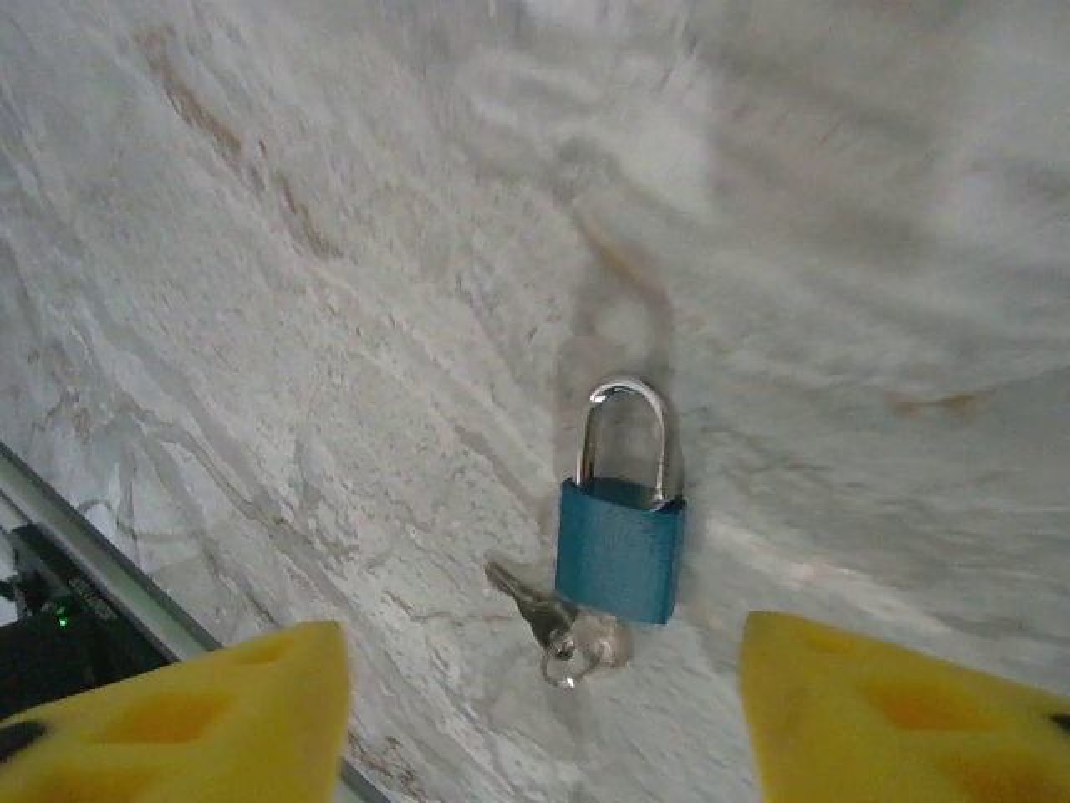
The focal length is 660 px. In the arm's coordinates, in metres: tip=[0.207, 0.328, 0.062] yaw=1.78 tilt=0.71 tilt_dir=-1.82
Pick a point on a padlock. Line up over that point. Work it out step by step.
Padlock: pixel (622, 527)
Where the gripper would land: (667, 563)
Error right in the image ~ -0.008 m
Error up in the image ~ 0.005 m
Image right, in the arm's axes = (cos(yaw), sin(yaw)) = (cos(1.78), sin(1.78)) = (-0.208, 0.978)
Image up, in the arm's axes = (-sin(yaw), cos(yaw)) = (-0.978, -0.208)
Move = error right * image right + error up * image up = -0.008 * (-0.208, 0.978) + 0.005 * (-0.978, -0.208) = (-0.003, -0.009) m
Target = tip + move = (0.207, 0.328) + (-0.003, -0.009) = (0.204, 0.319) m
Distance to move = sqrt((-0.003)**2 + (-0.009)**2) = 0.009 m
Lined up before moving (within 0.02 m)? 0.009 < 0.02, so yes
